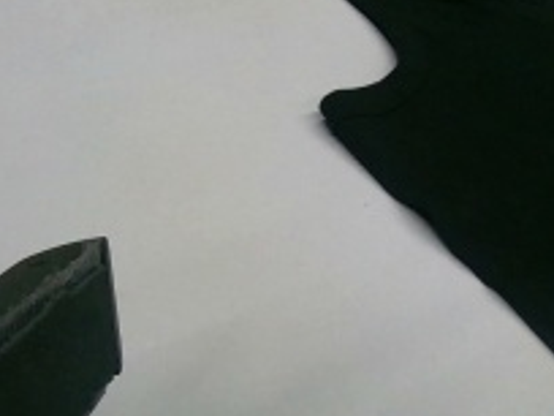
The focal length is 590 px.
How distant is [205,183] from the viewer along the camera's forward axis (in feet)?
0.807

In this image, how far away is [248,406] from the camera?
17.6cm

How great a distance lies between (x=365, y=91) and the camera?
0.290 metres

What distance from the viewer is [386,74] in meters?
0.305

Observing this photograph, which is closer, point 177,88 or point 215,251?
point 215,251

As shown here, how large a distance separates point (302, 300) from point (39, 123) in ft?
0.484

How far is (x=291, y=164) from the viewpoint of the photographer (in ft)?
0.843

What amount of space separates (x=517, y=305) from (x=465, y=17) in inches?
8.97

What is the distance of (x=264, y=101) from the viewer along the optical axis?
290 millimetres

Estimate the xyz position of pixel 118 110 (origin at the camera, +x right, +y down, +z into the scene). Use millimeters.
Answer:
(-71, -44, 281)

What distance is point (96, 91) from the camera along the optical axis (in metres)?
0.291

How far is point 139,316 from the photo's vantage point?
199mm

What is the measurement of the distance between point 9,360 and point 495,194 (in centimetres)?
21.3

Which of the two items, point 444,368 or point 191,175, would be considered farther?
point 191,175

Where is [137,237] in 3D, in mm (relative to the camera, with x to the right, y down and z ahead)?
(-50, 11, 224)

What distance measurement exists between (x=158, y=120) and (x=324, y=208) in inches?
3.56

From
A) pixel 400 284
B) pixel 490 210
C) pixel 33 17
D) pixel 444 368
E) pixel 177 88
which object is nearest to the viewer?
pixel 444 368

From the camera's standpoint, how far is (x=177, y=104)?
0.939ft

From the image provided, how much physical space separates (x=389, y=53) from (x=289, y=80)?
0.220 feet

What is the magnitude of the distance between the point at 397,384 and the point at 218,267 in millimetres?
75

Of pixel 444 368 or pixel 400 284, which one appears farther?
pixel 400 284

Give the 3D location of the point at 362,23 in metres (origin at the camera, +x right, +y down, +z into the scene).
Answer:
(0.053, -0.112, 0.355)

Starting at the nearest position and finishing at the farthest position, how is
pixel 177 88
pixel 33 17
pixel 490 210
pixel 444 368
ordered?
1. pixel 444 368
2. pixel 490 210
3. pixel 177 88
4. pixel 33 17
